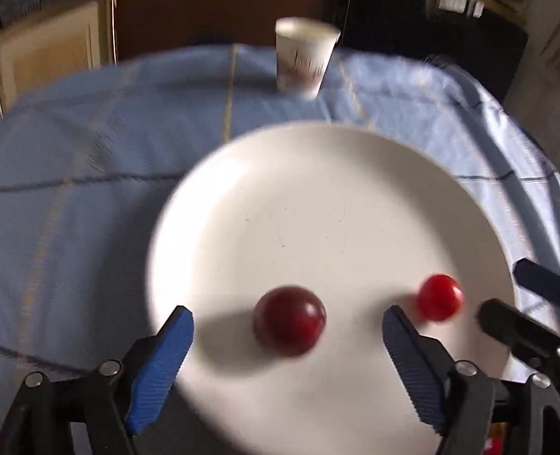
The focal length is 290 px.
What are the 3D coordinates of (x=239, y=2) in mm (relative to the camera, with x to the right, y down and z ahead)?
(-153, -824, 816)

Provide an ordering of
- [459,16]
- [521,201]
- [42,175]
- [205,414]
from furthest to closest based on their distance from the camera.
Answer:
[459,16], [521,201], [42,175], [205,414]

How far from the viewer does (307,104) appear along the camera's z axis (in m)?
0.320

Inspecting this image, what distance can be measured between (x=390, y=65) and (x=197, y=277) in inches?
18.19

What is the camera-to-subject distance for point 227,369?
14.3 centimetres

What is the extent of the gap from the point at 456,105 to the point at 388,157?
28.0 centimetres

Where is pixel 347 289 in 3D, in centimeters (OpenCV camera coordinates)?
(4.5, 4.2, 18.7)

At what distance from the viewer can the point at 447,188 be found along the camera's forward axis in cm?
22.3

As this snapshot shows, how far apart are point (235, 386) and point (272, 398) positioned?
22 millimetres

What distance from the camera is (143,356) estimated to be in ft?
0.248

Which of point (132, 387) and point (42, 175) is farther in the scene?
point (42, 175)

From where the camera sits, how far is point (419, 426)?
125mm

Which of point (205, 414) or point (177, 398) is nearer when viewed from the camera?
point (205, 414)

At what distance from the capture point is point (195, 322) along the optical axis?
155mm

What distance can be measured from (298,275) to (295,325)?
0.057 m

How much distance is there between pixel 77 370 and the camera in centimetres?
13.8

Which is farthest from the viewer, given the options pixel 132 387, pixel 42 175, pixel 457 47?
pixel 457 47

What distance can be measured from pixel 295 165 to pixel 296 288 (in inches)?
4.70

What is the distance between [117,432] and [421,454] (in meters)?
0.144

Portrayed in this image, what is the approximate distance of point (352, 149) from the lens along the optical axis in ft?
0.793

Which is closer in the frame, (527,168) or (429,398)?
(429,398)

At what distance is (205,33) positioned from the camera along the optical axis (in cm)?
89.0

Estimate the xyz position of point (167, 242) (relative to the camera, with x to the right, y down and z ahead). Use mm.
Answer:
(-67, 8, 163)
